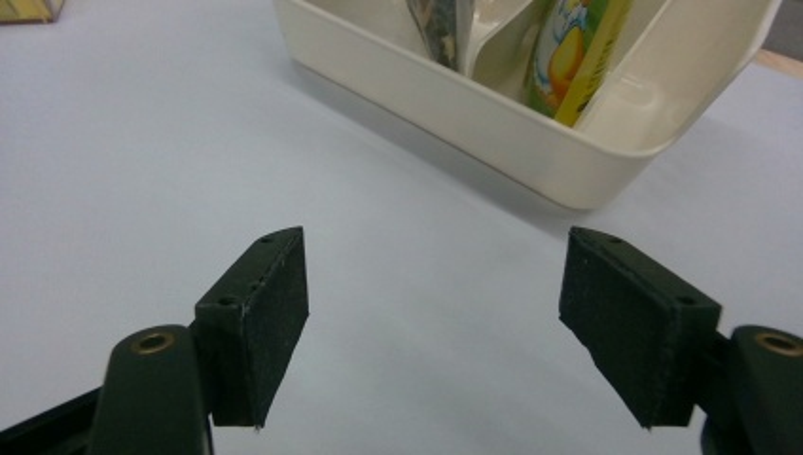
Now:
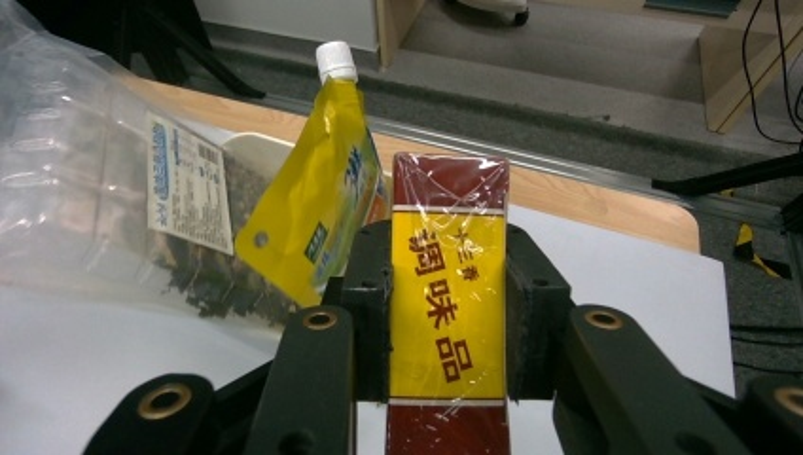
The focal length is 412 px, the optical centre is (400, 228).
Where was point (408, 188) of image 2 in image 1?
moved
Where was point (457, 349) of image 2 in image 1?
moved
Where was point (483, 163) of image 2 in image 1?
out of view
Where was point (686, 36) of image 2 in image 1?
out of view
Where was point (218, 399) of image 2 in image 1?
on the gripper
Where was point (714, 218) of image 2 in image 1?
out of view
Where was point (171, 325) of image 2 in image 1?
[242, 74]
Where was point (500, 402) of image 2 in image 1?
on the gripper
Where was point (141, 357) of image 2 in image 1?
[193, 98]
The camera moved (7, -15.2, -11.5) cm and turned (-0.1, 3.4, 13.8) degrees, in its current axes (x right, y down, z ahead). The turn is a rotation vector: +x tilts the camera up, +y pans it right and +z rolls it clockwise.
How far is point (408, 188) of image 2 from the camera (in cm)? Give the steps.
Same point in image 1: it moved, so can't triangulate
Estimated depth: about 9.0 cm
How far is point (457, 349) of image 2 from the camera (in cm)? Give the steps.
Same point in image 1: it moved, so can't triangulate
Estimated depth: about 8.6 cm
